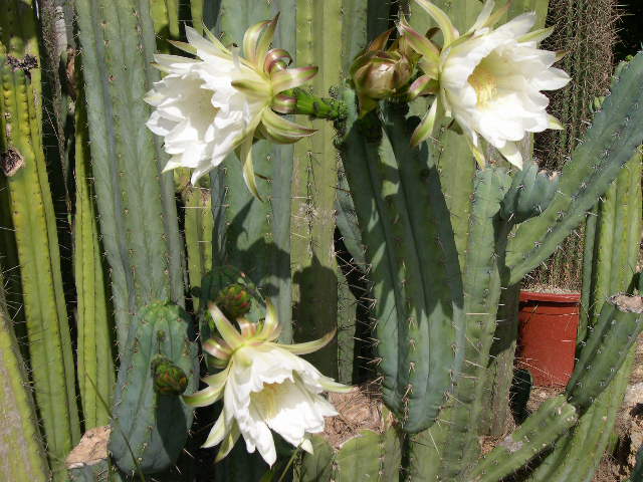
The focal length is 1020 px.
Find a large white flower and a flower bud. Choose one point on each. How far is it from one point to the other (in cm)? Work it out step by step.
Large white flower: at (224, 99), depth ≈ 106.5 cm
Flower bud: at (380, 72), depth ≈ 111.9 cm
Gap across the image ≈ 16.9 cm
Depth gap = 111.9 - 106.5 = 5.4 cm
Distance = √(gap across the image² + depth gap²) = √(16.9² + 5.4²) = 17.7 cm
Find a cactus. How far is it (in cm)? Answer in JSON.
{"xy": [91, 292], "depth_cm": 171.3}
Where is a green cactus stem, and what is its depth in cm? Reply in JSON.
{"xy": [405, 263], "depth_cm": 127.0}
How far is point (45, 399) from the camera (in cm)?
165.2
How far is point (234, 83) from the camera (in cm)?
106.4
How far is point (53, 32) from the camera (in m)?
1.928
